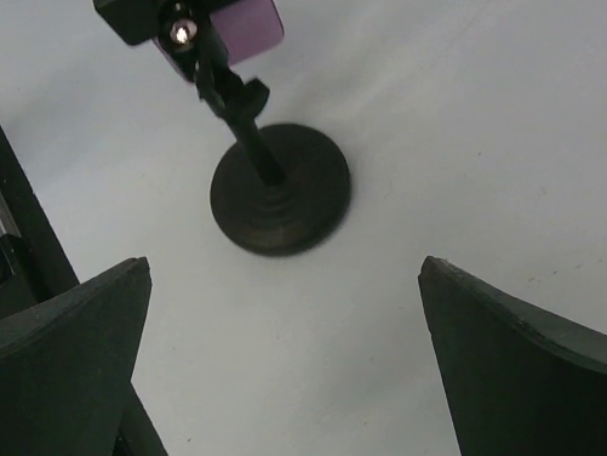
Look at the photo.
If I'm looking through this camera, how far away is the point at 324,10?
42.1cm.
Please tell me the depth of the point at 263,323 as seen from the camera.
36.0cm.
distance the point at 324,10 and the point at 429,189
19.5cm.
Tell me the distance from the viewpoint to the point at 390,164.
37.0cm.
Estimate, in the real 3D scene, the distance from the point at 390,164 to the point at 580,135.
13.7cm.
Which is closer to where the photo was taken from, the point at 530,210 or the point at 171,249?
The point at 530,210.
